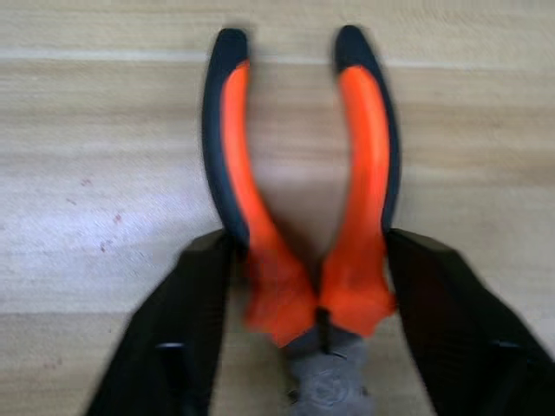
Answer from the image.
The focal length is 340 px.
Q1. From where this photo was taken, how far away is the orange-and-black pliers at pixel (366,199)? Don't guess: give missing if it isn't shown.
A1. From the lens, the orange-and-black pliers at pixel (366,199) is about 3.8 inches away.

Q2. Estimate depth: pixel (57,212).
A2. In this image, the depth of pixel (57,212) is roughly 4.1 inches.

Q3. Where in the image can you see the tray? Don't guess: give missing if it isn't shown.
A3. missing

